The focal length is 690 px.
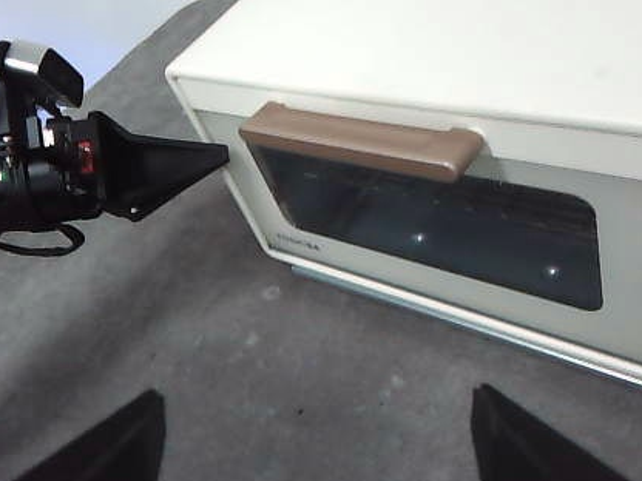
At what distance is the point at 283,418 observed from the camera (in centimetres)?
47.0

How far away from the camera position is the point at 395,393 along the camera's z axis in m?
0.46

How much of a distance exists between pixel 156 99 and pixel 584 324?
1.996ft

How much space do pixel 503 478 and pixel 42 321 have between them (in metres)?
0.58

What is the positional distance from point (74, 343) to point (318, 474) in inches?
10.36

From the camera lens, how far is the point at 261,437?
46.5cm

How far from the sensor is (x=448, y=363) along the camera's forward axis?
1.512 ft

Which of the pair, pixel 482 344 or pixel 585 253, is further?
pixel 482 344

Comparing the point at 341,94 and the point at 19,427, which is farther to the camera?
the point at 19,427

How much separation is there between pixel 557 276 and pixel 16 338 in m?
0.47

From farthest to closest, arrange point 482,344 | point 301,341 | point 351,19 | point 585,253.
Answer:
point 301,341
point 482,344
point 351,19
point 585,253

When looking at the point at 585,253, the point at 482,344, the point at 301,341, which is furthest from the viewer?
the point at 301,341

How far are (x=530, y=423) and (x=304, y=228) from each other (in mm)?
394

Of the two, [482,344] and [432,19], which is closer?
[432,19]

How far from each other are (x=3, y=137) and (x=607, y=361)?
0.38m

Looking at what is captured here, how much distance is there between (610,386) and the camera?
16.34 inches

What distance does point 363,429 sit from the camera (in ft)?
1.46

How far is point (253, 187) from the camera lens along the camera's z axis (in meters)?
0.49

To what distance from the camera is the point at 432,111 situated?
0.33m

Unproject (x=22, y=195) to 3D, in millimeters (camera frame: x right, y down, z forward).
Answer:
(-178, -27, 414)

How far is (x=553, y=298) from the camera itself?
1.262 feet

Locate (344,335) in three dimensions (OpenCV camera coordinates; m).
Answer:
(0.017, 0.069, 0.504)

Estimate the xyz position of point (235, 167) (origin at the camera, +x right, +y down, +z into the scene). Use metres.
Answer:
(-0.059, -0.050, 0.476)
